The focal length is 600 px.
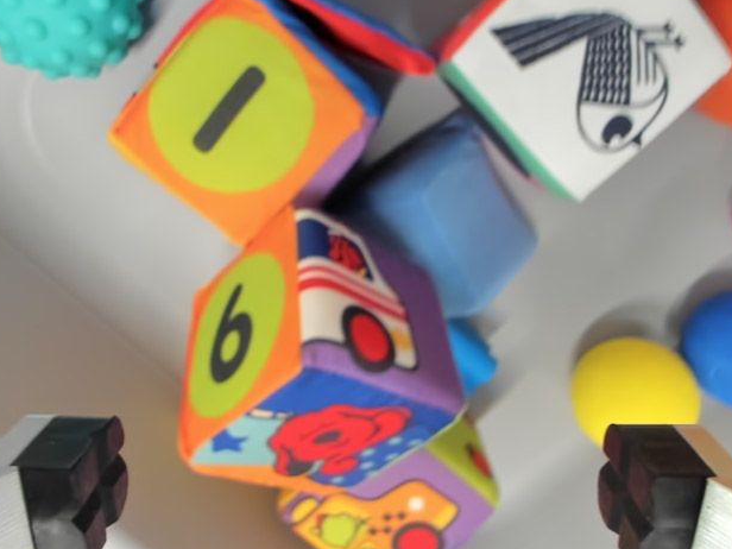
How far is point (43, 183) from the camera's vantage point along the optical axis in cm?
31.8

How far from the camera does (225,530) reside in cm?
28.9

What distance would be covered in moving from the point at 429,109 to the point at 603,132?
0.314ft

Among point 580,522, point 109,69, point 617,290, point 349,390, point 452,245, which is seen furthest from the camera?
point 580,522

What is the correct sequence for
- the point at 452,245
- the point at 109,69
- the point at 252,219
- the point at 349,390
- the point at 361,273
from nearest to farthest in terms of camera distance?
the point at 349,390
the point at 361,273
the point at 252,219
the point at 452,245
the point at 109,69

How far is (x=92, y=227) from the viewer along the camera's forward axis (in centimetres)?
32.2

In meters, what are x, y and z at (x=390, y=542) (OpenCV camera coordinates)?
(0.011, 0.126, 0.284)

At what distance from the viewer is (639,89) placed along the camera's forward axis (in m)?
0.224

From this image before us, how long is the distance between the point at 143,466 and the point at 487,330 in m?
0.190

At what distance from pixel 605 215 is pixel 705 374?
0.094 m

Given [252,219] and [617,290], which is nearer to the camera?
[252,219]

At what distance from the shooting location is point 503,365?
34.5 cm

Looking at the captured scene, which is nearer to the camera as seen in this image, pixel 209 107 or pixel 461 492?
pixel 209 107

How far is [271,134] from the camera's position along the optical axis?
233 mm

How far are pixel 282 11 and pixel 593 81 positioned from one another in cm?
11.7

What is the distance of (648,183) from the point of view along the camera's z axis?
0.314m

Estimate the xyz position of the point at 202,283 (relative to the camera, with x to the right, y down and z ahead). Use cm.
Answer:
(-8.9, 0.5, 33.1)

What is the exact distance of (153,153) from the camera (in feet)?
0.777

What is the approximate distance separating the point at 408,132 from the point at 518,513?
0.796ft

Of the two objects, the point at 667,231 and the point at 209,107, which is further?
the point at 667,231

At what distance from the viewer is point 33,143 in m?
0.313

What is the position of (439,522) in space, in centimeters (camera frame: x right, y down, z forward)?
(3.4, 11.6, 28.1)

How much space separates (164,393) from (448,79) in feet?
0.704
